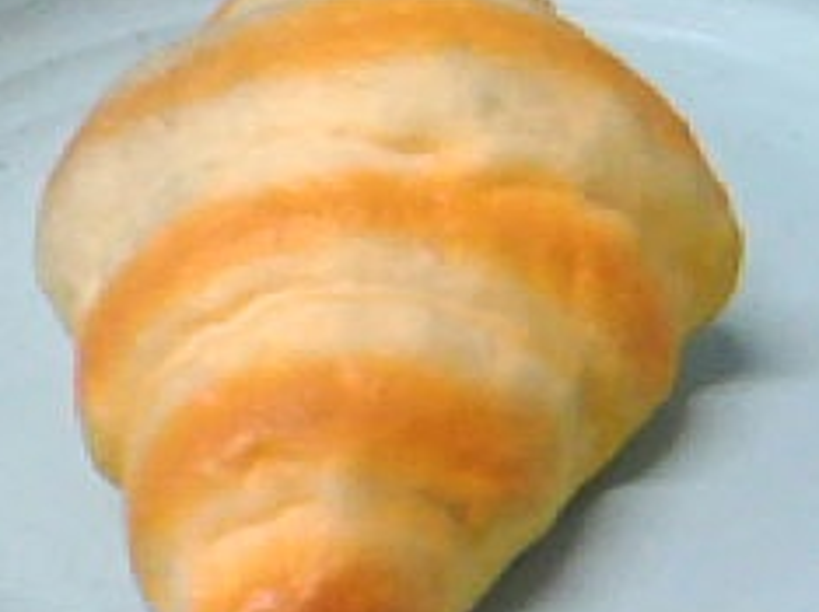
<question>will need to grip the bread located at (x=372, y=306), how wide is it
Give it in metres. Roughly is fine.</question>
<answer>0.08</answer>
